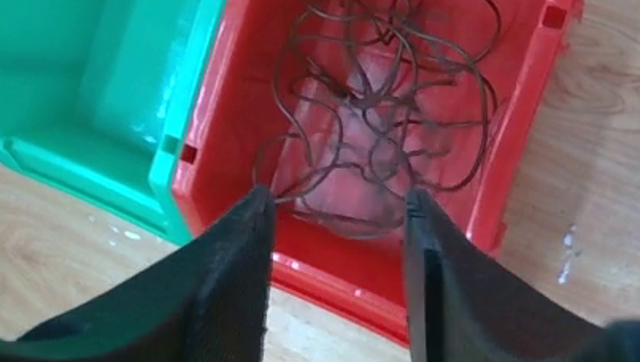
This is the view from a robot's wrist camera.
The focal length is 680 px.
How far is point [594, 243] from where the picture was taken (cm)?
It's 29.1 cm away.
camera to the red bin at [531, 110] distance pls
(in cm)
Looks like 22.1 cm.
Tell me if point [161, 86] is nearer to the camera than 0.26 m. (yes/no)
No
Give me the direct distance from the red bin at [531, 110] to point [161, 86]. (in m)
Looks like 0.205 m.
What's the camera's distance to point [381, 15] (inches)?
Close to 12.1 in.
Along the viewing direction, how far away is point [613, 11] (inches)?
It's roughly 10.9 in from the lens.
